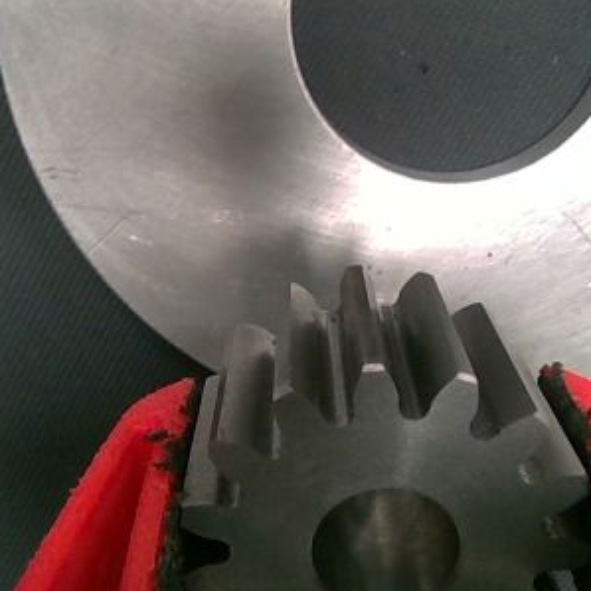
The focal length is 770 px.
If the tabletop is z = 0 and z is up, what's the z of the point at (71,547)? Its height is 66 mm.
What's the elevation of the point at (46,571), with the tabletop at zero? Its height is 68 mm.
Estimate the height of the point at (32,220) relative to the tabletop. Its height is 0 mm.
